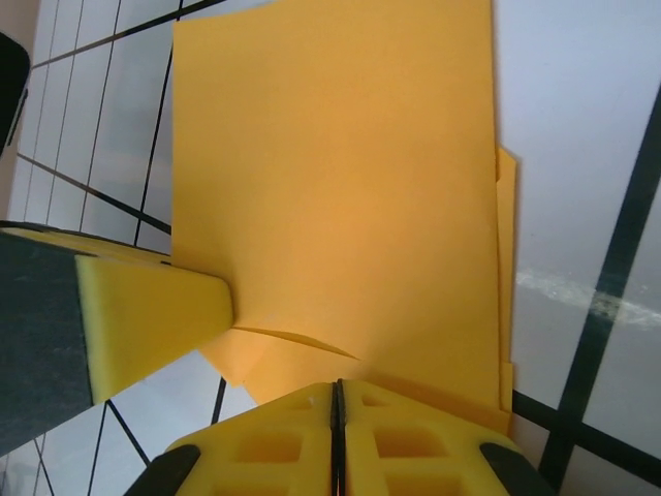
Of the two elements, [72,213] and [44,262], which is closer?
[44,262]

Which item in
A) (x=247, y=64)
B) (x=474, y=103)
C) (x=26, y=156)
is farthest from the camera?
(x=26, y=156)

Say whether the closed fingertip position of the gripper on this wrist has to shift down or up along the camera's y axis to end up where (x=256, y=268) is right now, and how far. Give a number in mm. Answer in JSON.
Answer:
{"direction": "up", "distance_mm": 30}

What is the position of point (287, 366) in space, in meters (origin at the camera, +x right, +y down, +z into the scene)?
(-0.012, 0.031, 0.112)

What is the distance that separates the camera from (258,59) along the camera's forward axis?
13.0 centimetres

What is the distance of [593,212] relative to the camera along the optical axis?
0.070 meters

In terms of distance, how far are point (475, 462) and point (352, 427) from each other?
2.0 centimetres

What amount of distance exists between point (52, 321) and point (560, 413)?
0.350 ft

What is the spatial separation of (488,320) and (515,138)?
36 mm

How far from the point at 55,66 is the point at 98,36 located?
130 mm

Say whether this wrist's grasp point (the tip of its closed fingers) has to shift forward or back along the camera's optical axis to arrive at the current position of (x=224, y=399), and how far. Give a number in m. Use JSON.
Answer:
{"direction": "forward", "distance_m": 0.048}

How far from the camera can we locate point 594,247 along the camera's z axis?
6.9 centimetres

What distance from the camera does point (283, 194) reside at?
12.1 centimetres

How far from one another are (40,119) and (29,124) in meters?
0.056

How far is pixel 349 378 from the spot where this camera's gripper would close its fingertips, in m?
0.007

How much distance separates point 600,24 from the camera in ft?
0.233

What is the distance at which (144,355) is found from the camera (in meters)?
0.100

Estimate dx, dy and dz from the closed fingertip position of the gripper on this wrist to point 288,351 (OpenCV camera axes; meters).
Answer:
(-0.013, -0.007, 0.019)

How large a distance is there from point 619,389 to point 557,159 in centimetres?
4.0

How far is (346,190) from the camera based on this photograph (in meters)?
0.104

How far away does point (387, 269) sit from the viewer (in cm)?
9.3

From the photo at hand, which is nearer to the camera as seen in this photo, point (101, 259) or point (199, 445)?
point (199, 445)

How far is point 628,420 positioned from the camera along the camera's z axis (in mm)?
64

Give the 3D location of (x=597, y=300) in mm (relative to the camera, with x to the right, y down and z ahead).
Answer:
(45, 8, 68)

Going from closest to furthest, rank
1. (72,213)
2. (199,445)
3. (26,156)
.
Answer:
(199,445)
(72,213)
(26,156)

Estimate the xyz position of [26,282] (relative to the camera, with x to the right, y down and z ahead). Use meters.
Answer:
(-0.069, 0.007, 0.091)

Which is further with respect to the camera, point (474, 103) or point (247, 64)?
point (247, 64)
